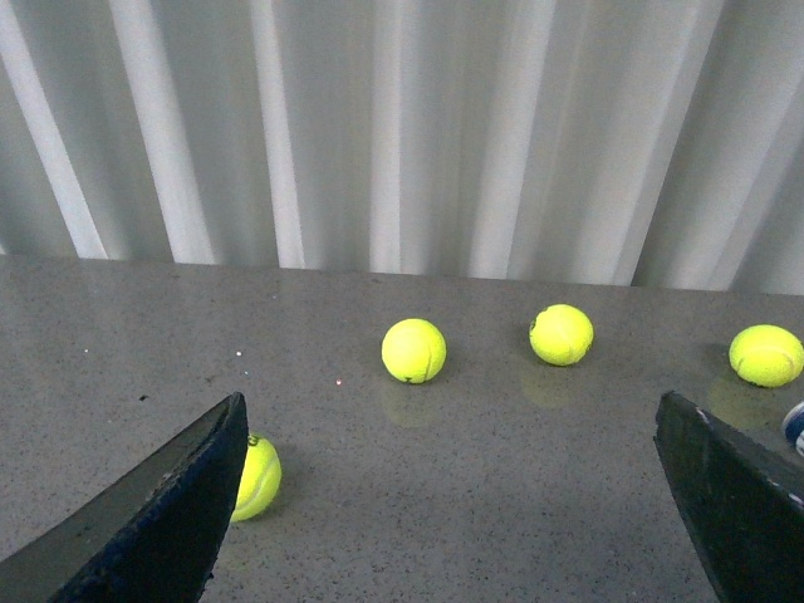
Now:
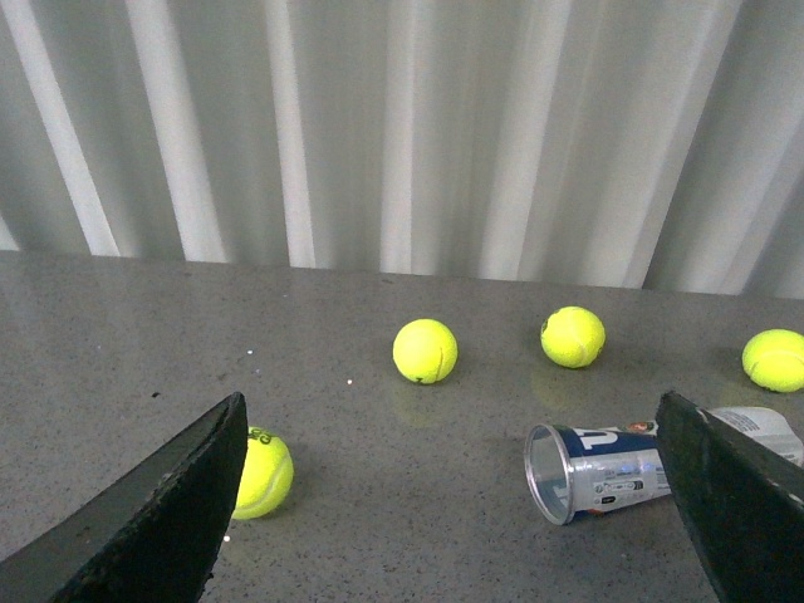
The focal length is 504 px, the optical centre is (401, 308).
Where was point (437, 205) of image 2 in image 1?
[426, 204]
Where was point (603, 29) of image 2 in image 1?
[588, 27]
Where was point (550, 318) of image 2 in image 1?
[539, 316]
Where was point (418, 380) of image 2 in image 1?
[408, 379]
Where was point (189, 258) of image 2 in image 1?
[177, 260]
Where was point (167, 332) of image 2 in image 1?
[155, 334]
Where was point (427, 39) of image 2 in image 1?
[413, 38]
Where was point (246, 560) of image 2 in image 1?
[234, 563]
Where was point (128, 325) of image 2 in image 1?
[116, 328]
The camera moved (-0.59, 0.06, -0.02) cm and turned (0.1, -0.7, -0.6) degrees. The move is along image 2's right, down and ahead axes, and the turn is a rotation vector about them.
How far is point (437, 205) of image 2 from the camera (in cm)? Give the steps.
In image 1: (426, 204)
Lens distortion: small
With the camera's turn undone = (426, 204) rotated by (-0.1, 0.7, 0.6) degrees = (433, 205)
Parallax in x = 433 - 437 = -4 px, too small to triangulate
Estimated depth ≈ 68.9 cm
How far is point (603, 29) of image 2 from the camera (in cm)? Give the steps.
In image 1: (588, 27)
Lens distortion: small
With the camera's turn undone = (588, 27) rotated by (-0.1, 0.7, 0.6) degrees = (598, 29)
Parallax in x = 598 - 603 = -5 px, too small to triangulate
Estimated depth ≈ 57.3 cm
